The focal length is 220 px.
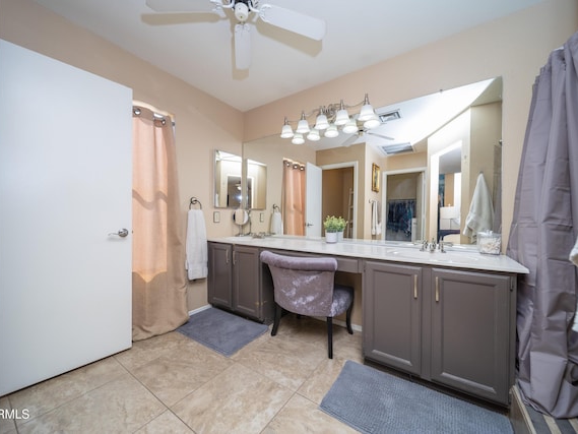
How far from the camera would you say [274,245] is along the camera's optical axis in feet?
6.88

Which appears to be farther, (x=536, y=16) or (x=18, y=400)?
(x=536, y=16)

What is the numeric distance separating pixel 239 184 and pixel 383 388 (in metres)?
2.41

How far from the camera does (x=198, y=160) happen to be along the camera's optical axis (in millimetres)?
2426

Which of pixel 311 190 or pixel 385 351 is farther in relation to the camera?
pixel 311 190

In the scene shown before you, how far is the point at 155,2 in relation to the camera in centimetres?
120

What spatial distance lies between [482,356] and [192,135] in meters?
2.90

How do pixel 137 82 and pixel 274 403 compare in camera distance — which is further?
pixel 137 82

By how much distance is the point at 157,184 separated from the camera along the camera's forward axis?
79.5 inches

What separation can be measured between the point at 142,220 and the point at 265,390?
66.2 inches

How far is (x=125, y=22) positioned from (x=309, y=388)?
9.35ft

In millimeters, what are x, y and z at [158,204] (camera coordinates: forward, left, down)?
(2034, 1233, -115)

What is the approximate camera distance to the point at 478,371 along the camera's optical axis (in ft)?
4.13

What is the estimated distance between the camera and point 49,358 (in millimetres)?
1373

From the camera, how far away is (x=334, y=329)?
6.98 feet

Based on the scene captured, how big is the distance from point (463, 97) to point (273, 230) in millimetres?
2159

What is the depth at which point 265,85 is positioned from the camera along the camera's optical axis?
2.36 metres

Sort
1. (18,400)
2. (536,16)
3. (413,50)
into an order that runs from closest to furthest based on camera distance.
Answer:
(18,400) → (536,16) → (413,50)

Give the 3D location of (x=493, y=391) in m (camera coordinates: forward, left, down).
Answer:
(1.23, -1.09, 0.94)

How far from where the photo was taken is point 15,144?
1254mm

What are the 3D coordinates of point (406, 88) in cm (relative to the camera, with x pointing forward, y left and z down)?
(189, -98, -108)

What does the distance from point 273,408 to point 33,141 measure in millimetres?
2157

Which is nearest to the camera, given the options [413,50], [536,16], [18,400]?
[18,400]
